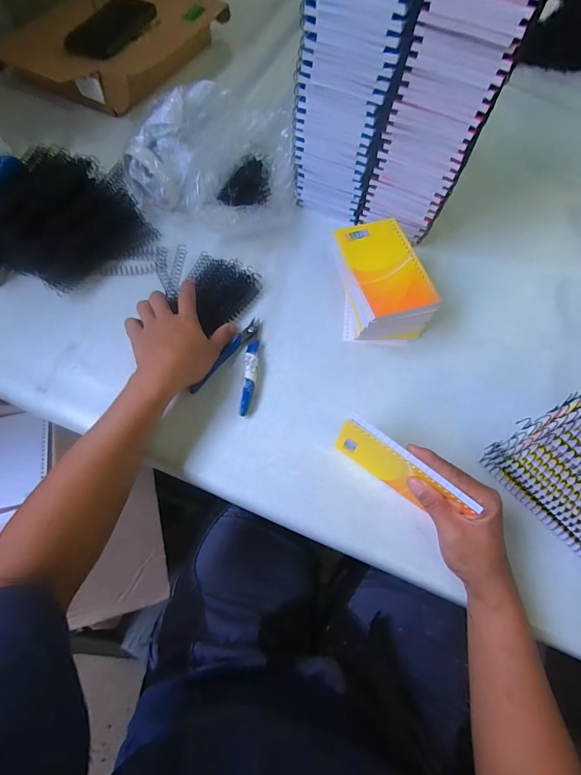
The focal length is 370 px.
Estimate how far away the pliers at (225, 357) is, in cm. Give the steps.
Edges: (189, 389), (260, 324)
Actual span across the view ≈ 11.3 cm
Span in the image = √((260 - 189)² + (389 - 324)²) = 96 px
Depth = focal length × actual span / span in the image = 370 × 11.3 / 96 = 43.6 cm
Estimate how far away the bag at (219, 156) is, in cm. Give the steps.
Edges: (124, 156), (291, 156)
Actual span across the view ≈ 22.4 cm
Span in the image = 291 - 124 = 167 px
Depth = focal length × actual span / span in the image = 370 × 22.4 / 167 = 49.6 cm
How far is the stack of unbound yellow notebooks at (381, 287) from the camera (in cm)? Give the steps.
Edges: (381, 220), (398, 340)
Actual span across the view ≈ 14.6 cm
Span in the image = √((398 - 381)² + (340 - 220)²) = 121 px
Depth = focal length × actual span / span in the image = 370 × 14.6 / 121 = 44.6 cm
